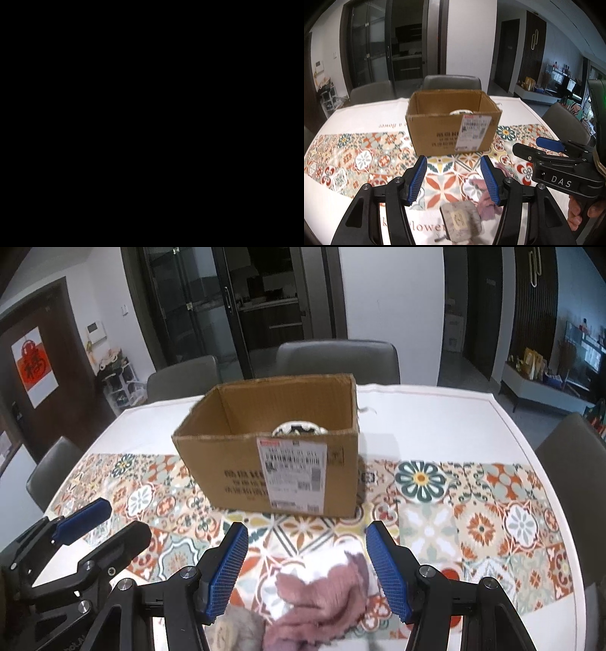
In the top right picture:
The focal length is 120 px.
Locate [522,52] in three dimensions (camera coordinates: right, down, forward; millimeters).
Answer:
(1504, -1642, 1780)

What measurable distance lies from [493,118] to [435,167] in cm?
20.6

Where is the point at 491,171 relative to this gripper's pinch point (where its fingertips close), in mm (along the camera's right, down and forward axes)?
(32, 1, -42)

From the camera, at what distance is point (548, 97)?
6.828 feet

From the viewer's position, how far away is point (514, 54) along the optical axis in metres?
2.116

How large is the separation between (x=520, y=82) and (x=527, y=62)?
563 millimetres

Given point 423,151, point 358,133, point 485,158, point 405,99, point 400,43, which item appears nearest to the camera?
point 485,158

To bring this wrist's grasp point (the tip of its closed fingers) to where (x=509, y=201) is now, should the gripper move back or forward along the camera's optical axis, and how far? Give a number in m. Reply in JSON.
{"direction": "back", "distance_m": 0.075}

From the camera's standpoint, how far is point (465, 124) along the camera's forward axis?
0.276 m

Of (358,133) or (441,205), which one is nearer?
(441,205)

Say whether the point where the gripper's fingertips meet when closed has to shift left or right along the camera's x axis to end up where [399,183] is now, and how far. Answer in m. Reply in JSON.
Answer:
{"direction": "left", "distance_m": 0.040}

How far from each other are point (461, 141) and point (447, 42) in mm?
1281

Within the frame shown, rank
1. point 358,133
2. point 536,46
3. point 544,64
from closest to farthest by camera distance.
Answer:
point 358,133 < point 536,46 < point 544,64

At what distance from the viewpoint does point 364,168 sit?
27.9cm

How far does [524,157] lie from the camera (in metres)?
0.120

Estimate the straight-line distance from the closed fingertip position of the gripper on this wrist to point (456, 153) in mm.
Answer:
216

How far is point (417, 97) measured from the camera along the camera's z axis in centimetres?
36.0

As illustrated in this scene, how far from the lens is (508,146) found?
388 mm

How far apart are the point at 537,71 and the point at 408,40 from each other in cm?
368.0

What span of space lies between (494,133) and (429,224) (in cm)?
29.5

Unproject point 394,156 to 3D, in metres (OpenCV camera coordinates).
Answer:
(-0.191, 0.091, 0.333)

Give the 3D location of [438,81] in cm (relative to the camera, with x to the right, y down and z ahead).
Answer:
(-9.4, -29.2, 67.1)

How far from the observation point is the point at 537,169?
7.8 cm

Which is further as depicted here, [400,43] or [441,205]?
[400,43]

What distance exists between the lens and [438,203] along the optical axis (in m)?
0.238

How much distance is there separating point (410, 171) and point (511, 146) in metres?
0.391
